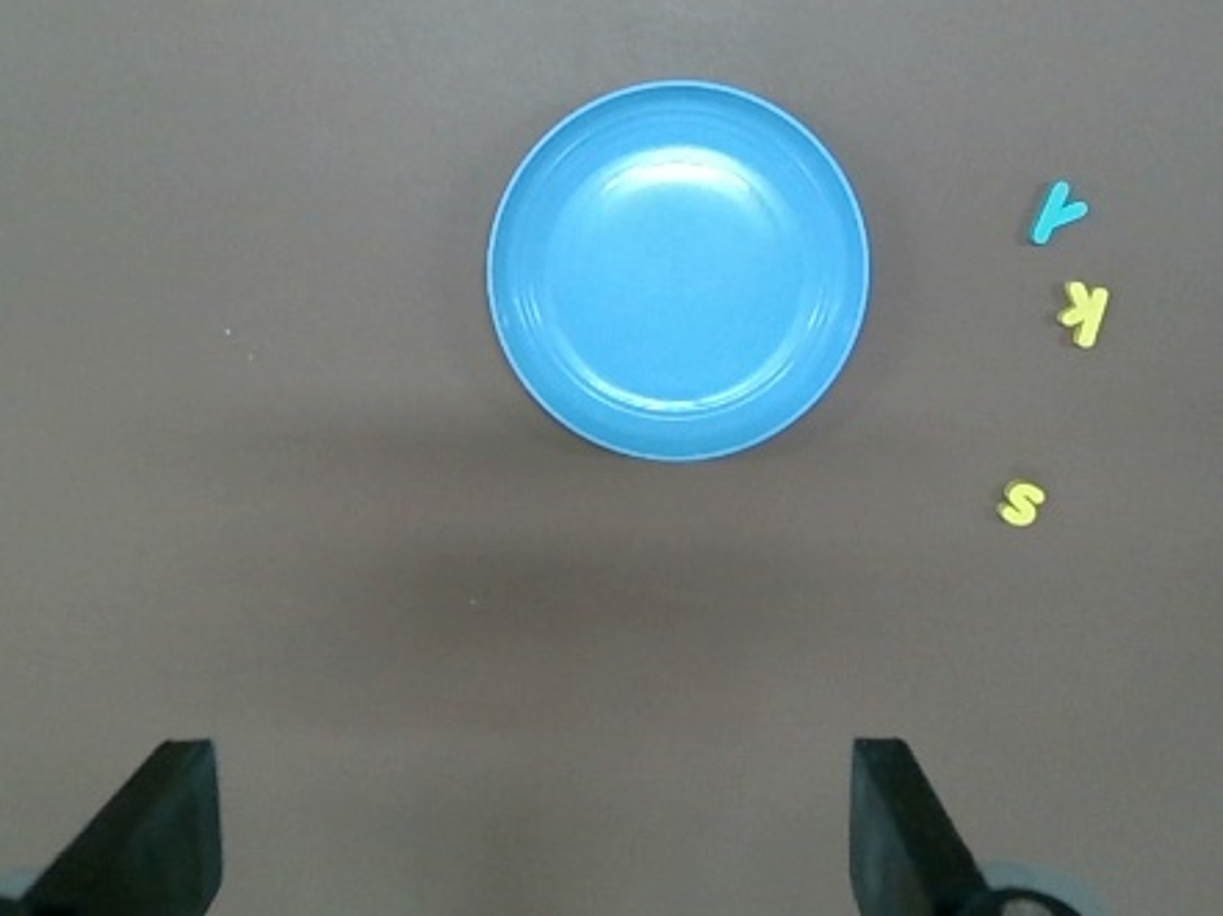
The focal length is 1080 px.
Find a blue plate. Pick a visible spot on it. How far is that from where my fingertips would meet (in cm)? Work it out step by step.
Where the fingertips would meet: at (538, 763), depth: about 16.4 cm
Blue plate: at (682, 242), depth: about 57.1 cm
Ahead = object depth - fingertip depth = 57.1 - 16.4 = 40.7 cm
Right of the fingertips: about 5.1 cm
Down from the fingertips: about -12.4 cm
Straight-line distance = sqrt(ahead^2 + right^2 + down^2) = sqrt(40.7^2 + 5.1^2 + (-12.4)^2) = 42.9 cm
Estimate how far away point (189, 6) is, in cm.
55.8
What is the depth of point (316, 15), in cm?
55.9
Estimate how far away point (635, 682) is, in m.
0.62
